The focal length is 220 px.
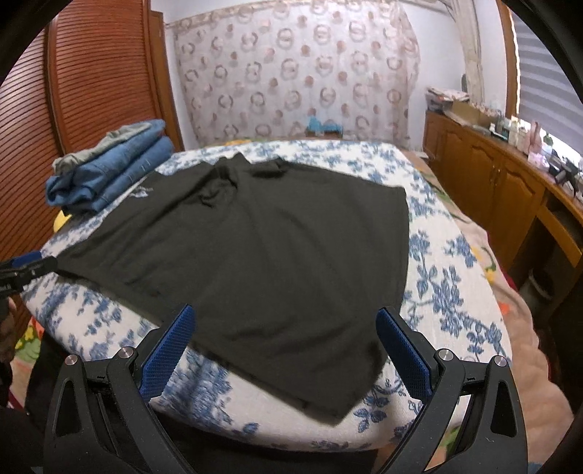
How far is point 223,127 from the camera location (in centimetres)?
199.4

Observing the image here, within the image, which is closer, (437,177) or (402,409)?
(402,409)

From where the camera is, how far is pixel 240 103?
1.817m

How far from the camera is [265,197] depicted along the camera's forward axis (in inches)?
10.03

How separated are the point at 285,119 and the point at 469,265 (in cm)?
209.8

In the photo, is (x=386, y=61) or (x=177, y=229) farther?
(x=386, y=61)

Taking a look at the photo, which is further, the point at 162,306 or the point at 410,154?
the point at 410,154

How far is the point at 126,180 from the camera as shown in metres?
0.348

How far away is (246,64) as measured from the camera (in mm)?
1558

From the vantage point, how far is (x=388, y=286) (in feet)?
0.500

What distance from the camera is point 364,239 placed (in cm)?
19.2

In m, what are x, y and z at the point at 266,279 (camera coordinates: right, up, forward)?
(-0.014, -0.029, 0.168)

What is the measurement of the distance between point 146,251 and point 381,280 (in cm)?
22.5

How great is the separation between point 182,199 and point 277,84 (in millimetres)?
1960

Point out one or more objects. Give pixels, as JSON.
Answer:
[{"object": "wooden cabinet", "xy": [492, 186]}]

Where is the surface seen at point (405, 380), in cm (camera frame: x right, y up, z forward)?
(4.9, -5.6, 6.8)

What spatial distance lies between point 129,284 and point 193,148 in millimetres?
2405

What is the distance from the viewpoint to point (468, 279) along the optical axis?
0.480ft
